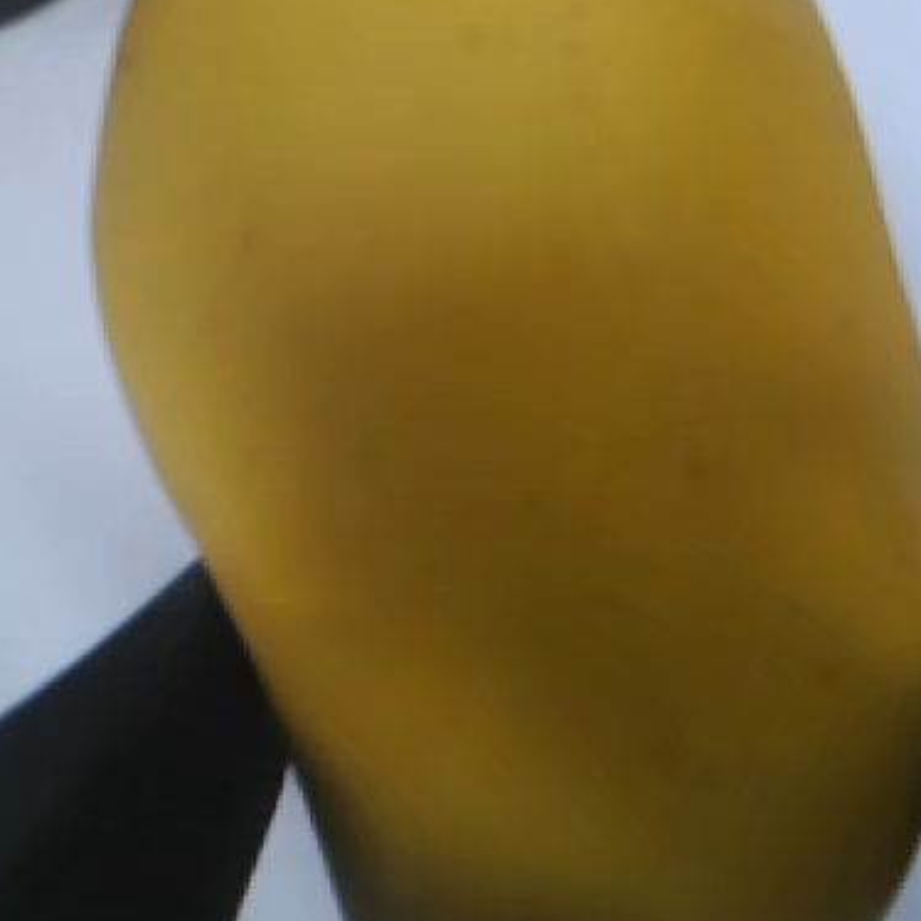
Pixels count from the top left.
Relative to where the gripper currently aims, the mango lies 0.005 m left and 0.044 m up.
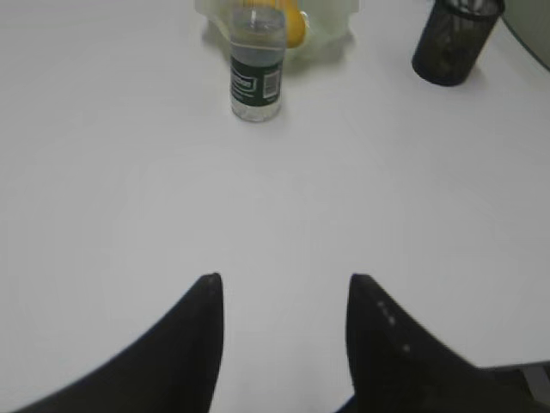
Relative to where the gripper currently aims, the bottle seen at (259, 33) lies 0.020 m left and 0.067 m up.
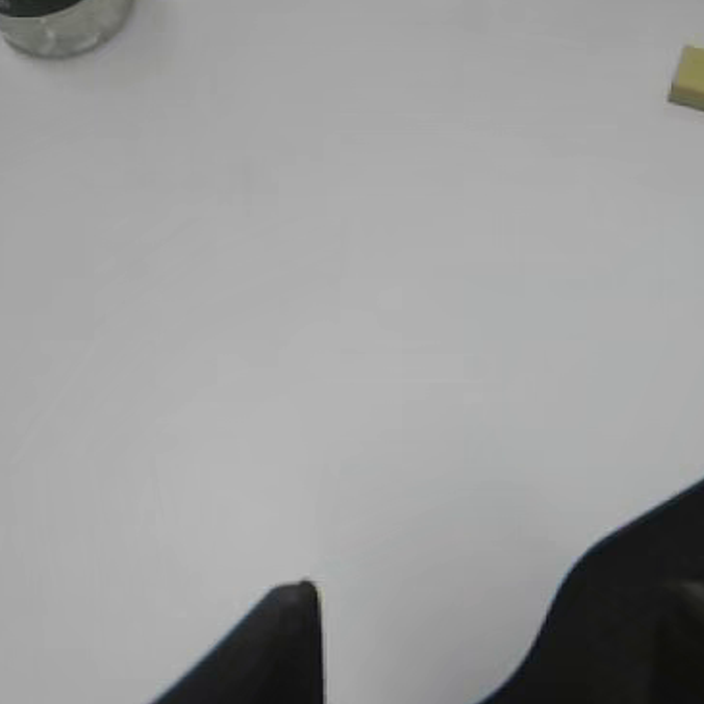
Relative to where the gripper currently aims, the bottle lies 0.164 m left and 0.079 m up.
